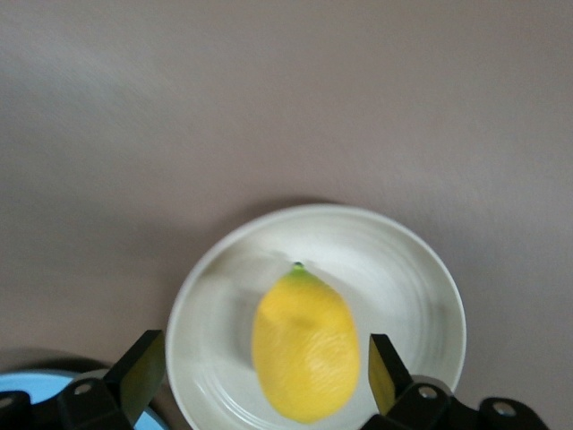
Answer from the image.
viewer distance to the lemon near (304, 346) ... 184 millimetres
camera range to the spot at pixel (108, 316) ... 237 millimetres
the plate near (421, 288) z-depth ... 233 millimetres
the spot at pixel (469, 157) depth estimate ... 237 millimetres
camera-to-spot at pixel (138, 215) distance ... 226 millimetres
the spot at pixel (252, 377) depth (from camera) ... 243 millimetres
extra camera distance the spot at pixel (496, 347) compared to the spot at pixel (200, 373) ... 35 millimetres
